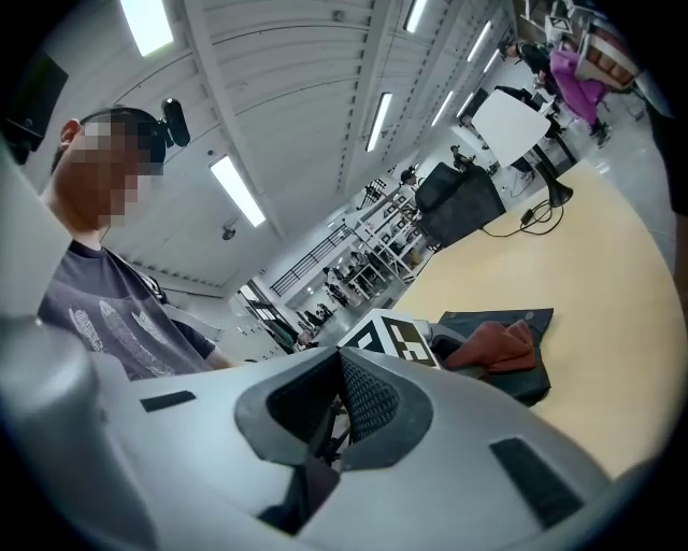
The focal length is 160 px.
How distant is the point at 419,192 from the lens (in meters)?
0.936

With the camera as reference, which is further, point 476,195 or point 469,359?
point 476,195

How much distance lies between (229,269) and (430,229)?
143.73 inches

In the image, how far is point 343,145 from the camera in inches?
106.97

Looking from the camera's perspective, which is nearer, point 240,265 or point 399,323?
point 399,323

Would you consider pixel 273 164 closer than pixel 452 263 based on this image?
No

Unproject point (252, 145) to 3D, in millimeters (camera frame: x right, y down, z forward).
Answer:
(-1074, -1498, 1507)

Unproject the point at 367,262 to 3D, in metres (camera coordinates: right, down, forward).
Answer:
(0.589, -0.219, 3.802)

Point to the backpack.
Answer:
(526, 370)

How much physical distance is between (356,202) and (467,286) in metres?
4.141

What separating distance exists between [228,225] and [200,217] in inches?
20.77

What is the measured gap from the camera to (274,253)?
359.1cm

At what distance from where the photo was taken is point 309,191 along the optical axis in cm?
314.4

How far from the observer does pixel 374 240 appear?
144.34 inches

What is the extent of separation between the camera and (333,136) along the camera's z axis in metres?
2.323

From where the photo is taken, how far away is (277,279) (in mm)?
4008

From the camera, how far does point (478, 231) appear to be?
67.7 centimetres

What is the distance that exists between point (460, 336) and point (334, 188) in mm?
4221
